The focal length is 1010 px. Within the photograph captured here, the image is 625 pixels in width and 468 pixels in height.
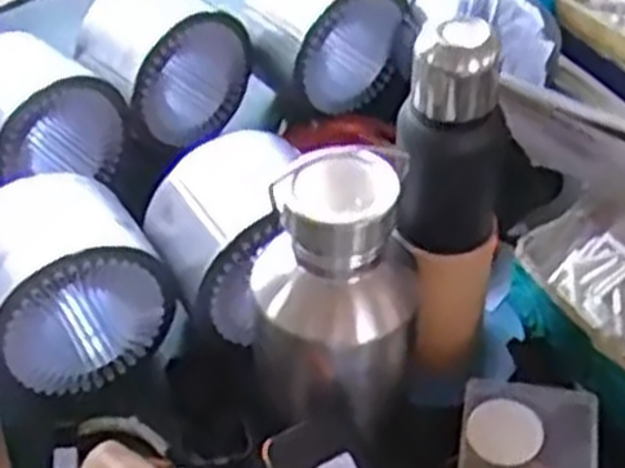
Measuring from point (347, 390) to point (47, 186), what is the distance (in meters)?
0.288

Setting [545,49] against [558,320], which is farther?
[545,49]

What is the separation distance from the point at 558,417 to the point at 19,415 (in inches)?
16.15

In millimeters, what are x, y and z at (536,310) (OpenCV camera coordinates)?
(189, 64, 868)

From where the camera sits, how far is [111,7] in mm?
1056

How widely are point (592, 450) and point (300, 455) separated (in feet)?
0.717

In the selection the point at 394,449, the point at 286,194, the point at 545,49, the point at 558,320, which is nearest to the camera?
the point at 286,194

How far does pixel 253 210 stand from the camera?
83.7 cm

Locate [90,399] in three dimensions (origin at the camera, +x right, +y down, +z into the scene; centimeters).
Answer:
(-18.2, 13.6, 82.0)

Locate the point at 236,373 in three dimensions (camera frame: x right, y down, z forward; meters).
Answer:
(-0.060, 0.110, 0.799)

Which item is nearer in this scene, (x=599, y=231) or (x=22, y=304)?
(x=22, y=304)

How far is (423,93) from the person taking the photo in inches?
27.64

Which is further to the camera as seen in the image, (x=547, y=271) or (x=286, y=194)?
(x=547, y=271)

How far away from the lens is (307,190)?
0.673 metres

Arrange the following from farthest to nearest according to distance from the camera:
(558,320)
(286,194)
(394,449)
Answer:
(558,320)
(394,449)
(286,194)

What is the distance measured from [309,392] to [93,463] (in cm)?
16.7

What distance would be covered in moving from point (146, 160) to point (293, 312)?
1.242 ft

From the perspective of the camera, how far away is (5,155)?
2.959 feet

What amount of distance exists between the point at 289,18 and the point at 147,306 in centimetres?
42.2

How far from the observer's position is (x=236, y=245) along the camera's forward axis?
77.0 centimetres

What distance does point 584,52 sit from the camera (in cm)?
115.2

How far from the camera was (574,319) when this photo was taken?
80.2 centimetres

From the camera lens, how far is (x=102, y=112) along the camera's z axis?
97.2 cm
